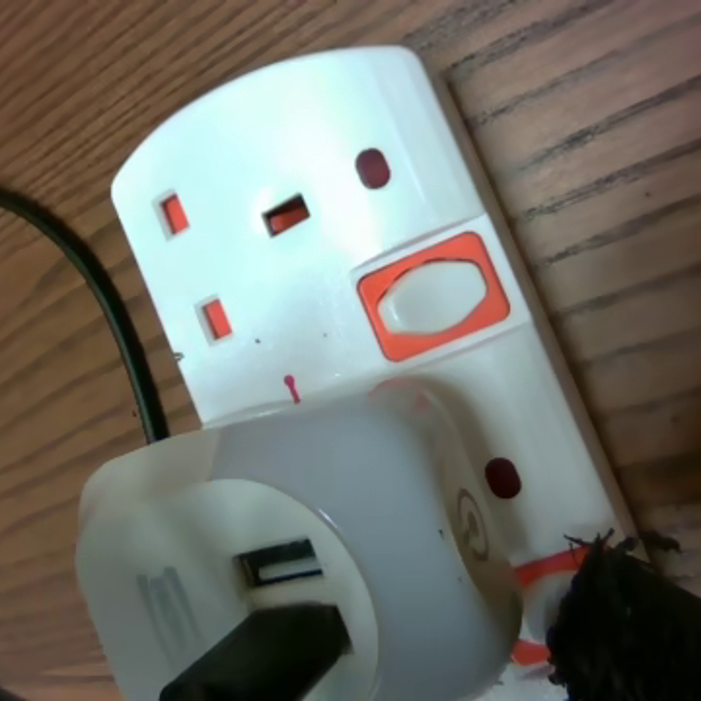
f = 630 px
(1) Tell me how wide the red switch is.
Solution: 0.015 m
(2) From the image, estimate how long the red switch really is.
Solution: 0.021 m
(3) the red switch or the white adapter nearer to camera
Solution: the white adapter
